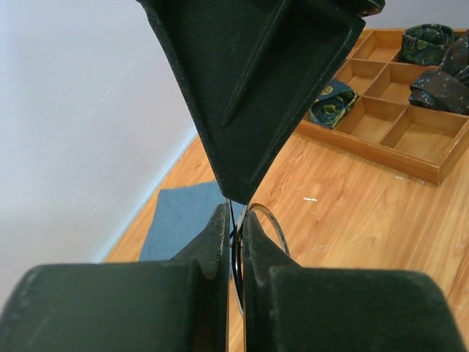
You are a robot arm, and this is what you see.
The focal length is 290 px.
Moving the wooden divided tray at (421, 142) toward the patterned fabric at (335, 100): is that a move to the left or to the right in this view? -> left
Would the fingertips go beyond being level with the patterned fabric at (335, 100) if the gripper moved 20in the way it points? Return a boolean. -> true
